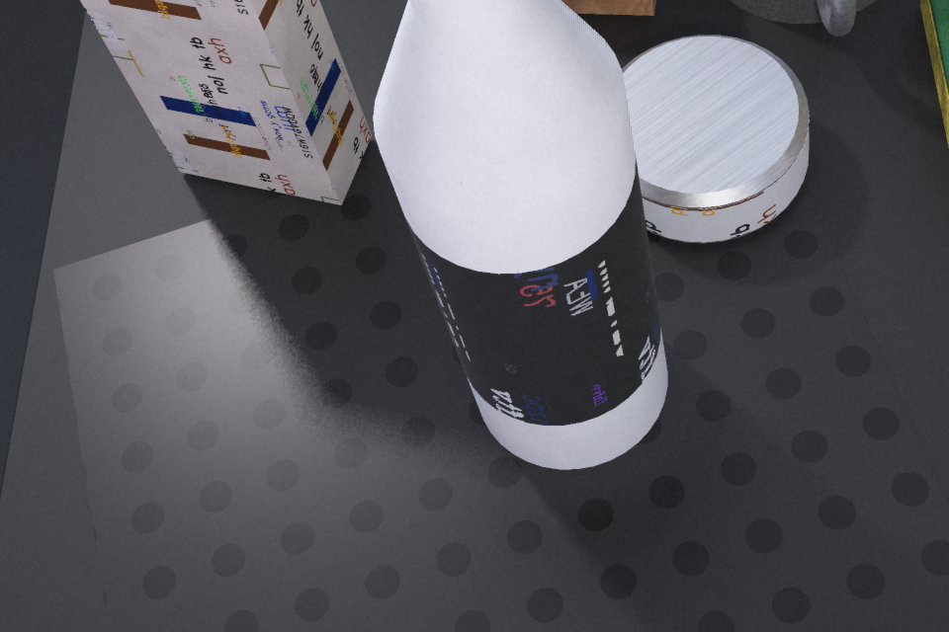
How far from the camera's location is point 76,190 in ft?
2.421

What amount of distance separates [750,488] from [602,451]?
57 mm

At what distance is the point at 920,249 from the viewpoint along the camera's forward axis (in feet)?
2.136

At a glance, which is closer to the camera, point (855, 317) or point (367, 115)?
point (855, 317)

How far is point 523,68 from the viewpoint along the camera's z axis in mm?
444

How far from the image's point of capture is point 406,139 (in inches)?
18.43

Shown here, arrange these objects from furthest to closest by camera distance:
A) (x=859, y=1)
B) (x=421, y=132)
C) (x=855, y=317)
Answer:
(x=859, y=1) > (x=855, y=317) > (x=421, y=132)

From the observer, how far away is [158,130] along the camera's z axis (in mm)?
702

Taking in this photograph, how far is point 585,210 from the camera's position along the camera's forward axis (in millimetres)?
484

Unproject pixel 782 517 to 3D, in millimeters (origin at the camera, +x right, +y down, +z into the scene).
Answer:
(114, 75, 605)

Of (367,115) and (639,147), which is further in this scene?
(367,115)

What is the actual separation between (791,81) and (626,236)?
17.5 cm

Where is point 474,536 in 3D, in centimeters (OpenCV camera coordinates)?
(0.0, 8.4, 62.2)

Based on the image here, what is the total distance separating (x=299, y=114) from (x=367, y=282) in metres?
0.080

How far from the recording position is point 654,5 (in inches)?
28.68

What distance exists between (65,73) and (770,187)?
151.0 cm

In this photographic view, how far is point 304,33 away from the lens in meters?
0.636

